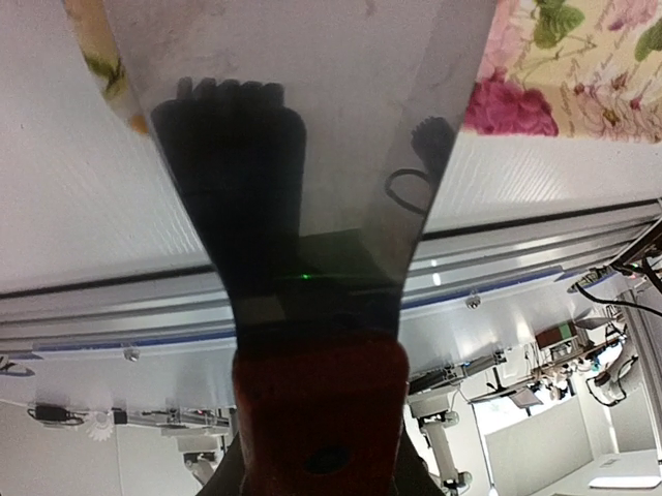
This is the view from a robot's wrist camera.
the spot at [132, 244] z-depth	13 cm.
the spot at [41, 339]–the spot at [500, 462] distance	540 cm.
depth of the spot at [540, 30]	7 cm.
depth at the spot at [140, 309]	16 cm.
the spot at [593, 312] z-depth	56 cm.
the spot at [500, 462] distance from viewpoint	380 cm.
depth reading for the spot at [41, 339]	18 cm.
